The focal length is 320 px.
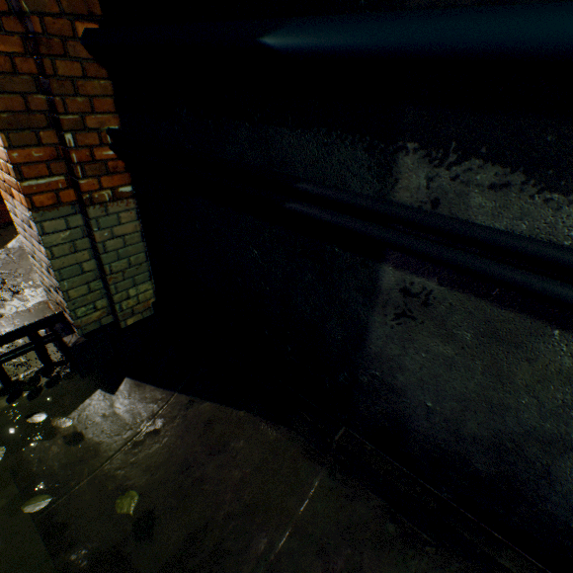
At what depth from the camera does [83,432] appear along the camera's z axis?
2.42 meters

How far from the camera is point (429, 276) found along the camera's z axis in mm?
1239

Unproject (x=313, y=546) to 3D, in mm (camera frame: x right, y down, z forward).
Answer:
(154, 1474, 1781)

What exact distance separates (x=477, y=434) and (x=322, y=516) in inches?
41.2

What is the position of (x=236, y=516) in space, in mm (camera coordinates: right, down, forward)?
(-307, 1417, 1941)

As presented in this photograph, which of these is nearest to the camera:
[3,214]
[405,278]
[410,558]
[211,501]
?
[405,278]

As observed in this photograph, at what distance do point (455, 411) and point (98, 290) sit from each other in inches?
106

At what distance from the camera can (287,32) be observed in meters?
1.06

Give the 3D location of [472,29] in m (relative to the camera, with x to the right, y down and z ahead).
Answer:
(0.45, -0.62, 0.76)

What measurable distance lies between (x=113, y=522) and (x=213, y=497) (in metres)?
0.63

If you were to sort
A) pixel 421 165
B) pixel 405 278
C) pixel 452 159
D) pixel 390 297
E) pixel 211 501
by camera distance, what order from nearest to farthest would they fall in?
pixel 452 159 → pixel 421 165 → pixel 405 278 → pixel 390 297 → pixel 211 501

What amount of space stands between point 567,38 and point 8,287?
511cm

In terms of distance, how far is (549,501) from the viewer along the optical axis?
1.29 meters

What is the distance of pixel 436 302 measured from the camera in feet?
4.15

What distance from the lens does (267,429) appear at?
2191 mm

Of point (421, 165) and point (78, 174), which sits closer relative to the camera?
point (421, 165)

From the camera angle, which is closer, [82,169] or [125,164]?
[82,169]

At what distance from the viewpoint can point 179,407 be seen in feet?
8.07

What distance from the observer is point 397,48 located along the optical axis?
34.6 inches

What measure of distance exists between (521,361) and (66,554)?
2581 millimetres

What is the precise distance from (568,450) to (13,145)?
3135mm

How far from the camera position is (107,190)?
7.40 ft

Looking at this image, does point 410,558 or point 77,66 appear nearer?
point 410,558
